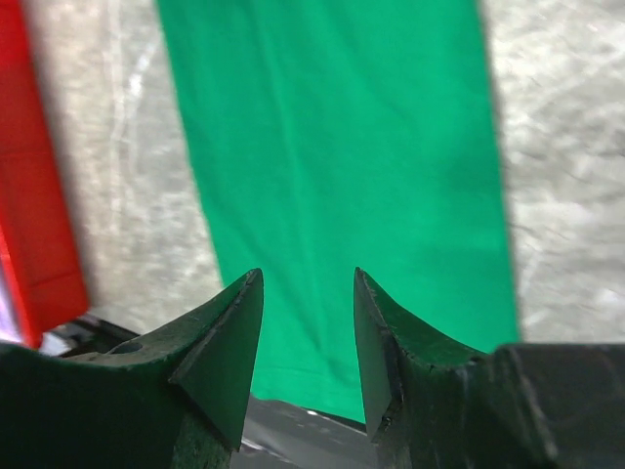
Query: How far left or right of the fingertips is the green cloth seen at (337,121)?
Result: right by 15 millimetres
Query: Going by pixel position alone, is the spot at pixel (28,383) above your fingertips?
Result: no
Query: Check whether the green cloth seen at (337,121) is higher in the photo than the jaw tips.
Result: yes
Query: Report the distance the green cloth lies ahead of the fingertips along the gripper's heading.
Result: approximately 120 millimetres
